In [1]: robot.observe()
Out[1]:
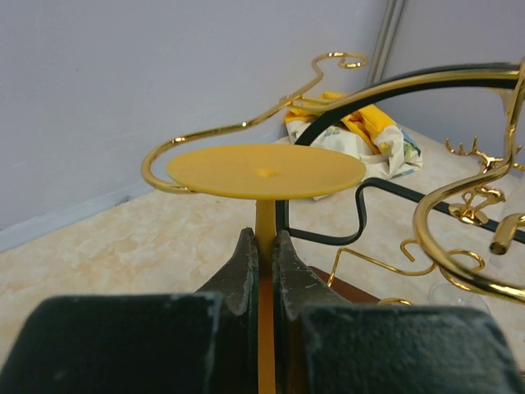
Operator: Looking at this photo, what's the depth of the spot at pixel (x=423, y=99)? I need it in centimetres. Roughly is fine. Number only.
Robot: 74
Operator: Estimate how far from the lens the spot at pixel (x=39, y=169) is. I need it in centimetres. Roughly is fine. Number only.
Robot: 41
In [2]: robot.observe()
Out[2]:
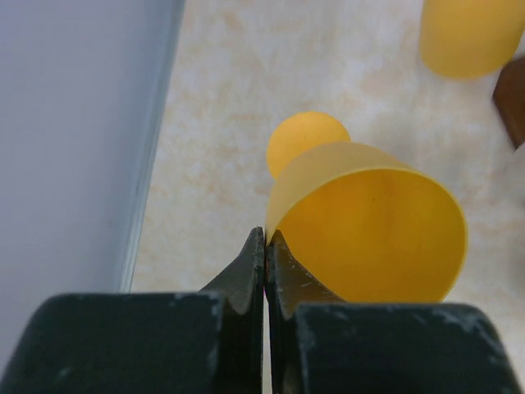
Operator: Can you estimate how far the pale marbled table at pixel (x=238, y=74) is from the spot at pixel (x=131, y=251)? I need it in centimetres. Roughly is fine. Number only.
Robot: 32
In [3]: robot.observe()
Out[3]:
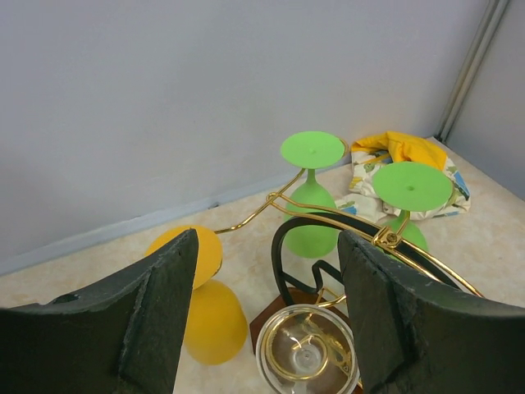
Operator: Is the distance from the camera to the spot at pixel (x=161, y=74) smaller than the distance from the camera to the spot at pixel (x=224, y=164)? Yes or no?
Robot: yes
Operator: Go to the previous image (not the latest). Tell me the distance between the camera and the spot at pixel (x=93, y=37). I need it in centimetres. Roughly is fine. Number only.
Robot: 47
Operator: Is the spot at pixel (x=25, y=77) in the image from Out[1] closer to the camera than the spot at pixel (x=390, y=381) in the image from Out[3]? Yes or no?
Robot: no
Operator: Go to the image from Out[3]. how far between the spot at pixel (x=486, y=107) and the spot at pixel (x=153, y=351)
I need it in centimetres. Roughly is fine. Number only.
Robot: 89
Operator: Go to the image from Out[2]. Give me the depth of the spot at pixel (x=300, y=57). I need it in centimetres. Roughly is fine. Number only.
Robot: 45
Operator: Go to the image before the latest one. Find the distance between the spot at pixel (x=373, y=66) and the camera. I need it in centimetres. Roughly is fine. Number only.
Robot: 41
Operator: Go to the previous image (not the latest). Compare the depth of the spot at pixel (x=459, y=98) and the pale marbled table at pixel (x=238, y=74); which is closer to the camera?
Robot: spot at pixel (x=459, y=98)
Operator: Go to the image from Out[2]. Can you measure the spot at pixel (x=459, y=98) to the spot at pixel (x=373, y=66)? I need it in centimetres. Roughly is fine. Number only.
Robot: 11
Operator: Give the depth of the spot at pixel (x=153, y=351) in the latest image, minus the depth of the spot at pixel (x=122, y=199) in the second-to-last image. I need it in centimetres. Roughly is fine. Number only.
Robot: -44
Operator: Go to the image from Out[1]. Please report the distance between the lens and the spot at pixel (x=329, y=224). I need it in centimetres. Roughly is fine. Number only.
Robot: 47
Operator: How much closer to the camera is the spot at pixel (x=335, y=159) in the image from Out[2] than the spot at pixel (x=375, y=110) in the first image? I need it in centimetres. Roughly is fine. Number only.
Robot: 41
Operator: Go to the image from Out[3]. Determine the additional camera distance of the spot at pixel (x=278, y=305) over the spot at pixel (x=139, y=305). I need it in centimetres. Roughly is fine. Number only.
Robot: 43
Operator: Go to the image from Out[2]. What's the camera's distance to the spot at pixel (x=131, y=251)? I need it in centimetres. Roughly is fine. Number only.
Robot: 51
